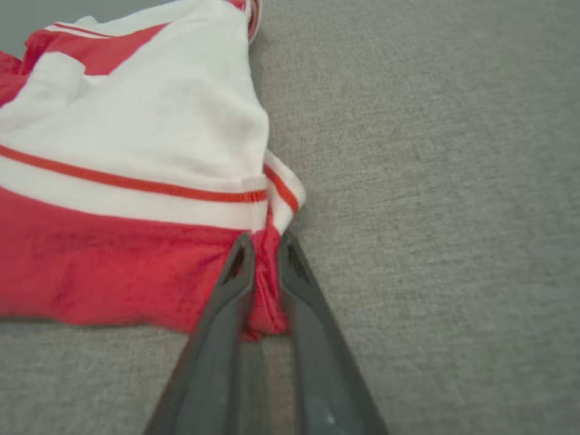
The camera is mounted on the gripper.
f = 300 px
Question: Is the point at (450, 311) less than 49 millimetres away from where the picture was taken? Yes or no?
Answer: No

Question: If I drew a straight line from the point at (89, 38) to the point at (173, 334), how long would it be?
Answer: 218 millimetres

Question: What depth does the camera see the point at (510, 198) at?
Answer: 102 millimetres

